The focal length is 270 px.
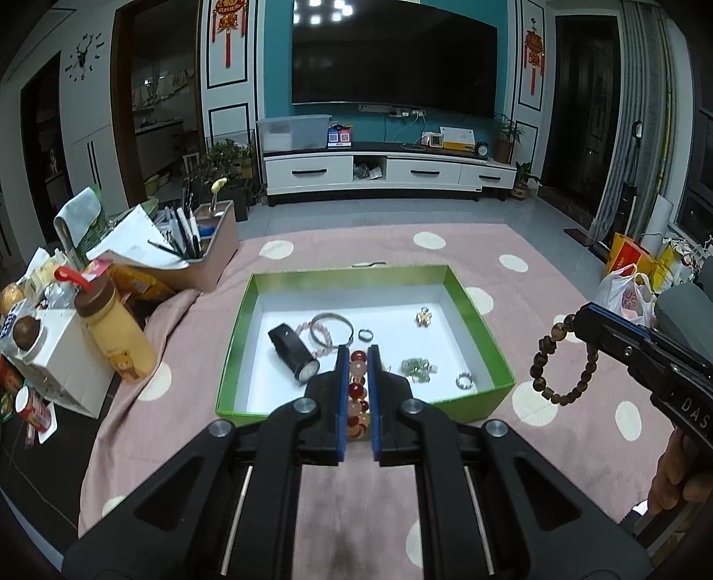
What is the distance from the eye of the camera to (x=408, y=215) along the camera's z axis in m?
1.787

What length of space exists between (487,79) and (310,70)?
1.454m

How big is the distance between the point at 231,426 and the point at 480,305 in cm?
42.6

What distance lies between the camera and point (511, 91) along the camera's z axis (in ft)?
5.727

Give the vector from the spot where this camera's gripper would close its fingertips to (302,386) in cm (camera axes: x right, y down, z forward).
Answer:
(-6.3, 8.5, 16.7)

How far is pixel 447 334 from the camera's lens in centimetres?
36.6

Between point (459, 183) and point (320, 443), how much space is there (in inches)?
87.96

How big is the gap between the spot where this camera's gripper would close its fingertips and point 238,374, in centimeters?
18.9

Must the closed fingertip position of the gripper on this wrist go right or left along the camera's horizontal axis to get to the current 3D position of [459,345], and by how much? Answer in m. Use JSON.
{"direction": "right", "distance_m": 0.138}

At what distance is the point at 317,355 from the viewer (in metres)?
0.333

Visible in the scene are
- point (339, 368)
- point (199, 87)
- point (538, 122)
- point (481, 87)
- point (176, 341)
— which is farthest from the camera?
point (538, 122)

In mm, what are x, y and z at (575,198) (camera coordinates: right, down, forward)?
(2288, -879, 2092)

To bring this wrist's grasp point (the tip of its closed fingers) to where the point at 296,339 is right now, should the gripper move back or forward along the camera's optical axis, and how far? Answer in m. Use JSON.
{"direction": "forward", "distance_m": 0.160}

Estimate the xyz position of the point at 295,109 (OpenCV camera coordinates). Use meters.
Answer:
(-0.456, -1.293, 1.720)

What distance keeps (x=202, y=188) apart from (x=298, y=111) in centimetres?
90.5

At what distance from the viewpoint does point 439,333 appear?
0.367 metres

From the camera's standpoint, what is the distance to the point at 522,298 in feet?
1.416

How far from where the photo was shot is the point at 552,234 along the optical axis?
1724 millimetres

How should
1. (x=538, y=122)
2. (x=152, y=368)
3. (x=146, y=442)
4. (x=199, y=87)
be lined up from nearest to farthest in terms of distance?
(x=146, y=442) → (x=152, y=368) → (x=199, y=87) → (x=538, y=122)

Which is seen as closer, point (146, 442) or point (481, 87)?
point (146, 442)

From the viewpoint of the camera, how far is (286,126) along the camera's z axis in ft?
5.060

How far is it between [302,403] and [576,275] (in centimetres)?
183.5

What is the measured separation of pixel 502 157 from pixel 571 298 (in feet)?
7.107

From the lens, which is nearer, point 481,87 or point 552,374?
point 552,374

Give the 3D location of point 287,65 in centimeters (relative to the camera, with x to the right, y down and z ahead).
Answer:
(-50.5, -157.7, 147.9)

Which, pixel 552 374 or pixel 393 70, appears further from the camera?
pixel 393 70

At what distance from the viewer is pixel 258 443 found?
2.42 inches
